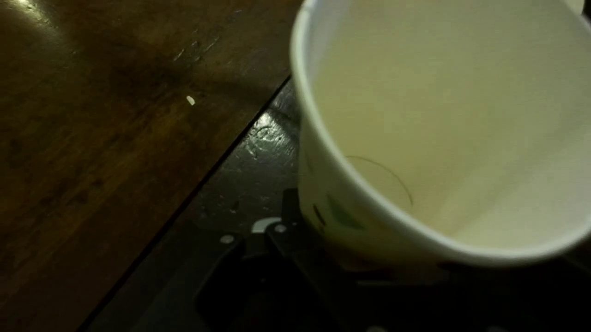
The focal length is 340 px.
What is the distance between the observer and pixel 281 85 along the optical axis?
230mm

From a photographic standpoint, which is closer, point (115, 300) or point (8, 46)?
point (115, 300)

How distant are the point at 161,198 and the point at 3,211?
0.266 ft

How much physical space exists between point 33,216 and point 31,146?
4.7 centimetres

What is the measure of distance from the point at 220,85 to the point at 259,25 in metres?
0.07

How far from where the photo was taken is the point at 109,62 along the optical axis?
0.24 meters

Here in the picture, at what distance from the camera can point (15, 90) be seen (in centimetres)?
22.2

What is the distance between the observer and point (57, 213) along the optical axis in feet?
0.59

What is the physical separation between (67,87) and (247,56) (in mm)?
120

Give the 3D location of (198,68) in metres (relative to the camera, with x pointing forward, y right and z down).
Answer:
(0.235, -0.068, -0.069)

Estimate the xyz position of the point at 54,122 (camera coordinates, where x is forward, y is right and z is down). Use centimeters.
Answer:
(20.9, -15.0, -2.8)

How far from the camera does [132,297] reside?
159mm

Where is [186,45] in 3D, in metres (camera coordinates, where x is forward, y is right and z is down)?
(0.247, -0.080, -0.089)

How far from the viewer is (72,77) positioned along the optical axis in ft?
0.75

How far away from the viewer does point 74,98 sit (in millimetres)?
219

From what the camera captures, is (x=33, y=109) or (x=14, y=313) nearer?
(x=14, y=313)

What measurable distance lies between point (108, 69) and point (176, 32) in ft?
0.18

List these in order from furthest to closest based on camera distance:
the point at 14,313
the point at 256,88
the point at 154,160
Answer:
the point at 256,88 → the point at 154,160 → the point at 14,313

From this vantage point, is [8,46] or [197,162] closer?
[197,162]

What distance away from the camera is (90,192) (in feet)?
0.61

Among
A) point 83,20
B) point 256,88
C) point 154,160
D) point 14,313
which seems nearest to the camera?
point 14,313

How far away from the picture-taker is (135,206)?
182 mm
